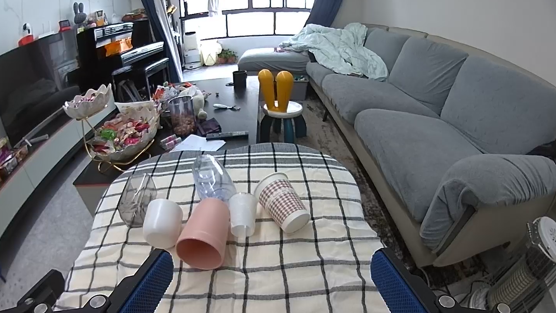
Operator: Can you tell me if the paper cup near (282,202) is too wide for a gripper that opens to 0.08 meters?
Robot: no
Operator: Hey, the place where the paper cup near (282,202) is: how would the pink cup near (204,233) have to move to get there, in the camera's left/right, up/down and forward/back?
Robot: right: 0.111 meters, up: 0.039 meters, forward: 0.070 meters
